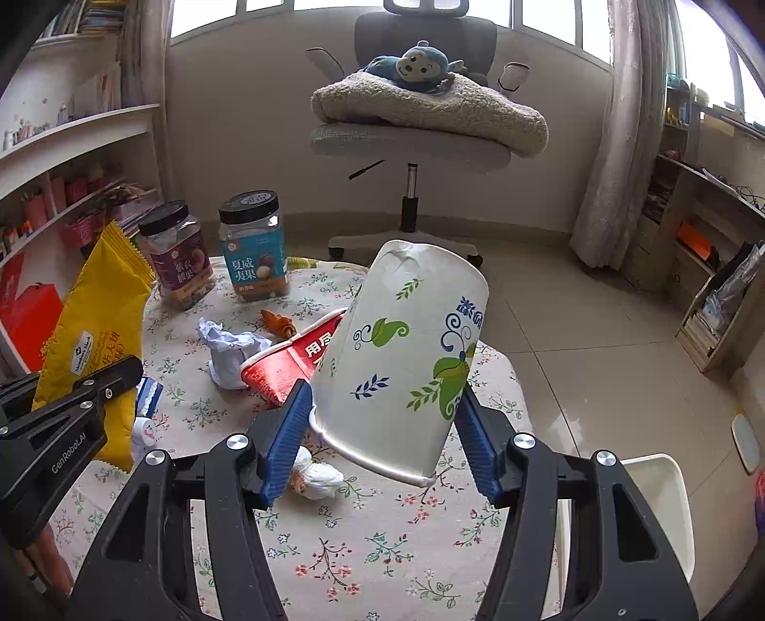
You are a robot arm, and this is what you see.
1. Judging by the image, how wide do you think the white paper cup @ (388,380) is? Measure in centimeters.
5.4 cm
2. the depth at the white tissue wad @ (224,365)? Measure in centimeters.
30.3 cm
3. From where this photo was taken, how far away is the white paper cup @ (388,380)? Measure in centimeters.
9.6 cm
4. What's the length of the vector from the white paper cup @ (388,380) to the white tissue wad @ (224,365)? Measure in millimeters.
280 mm
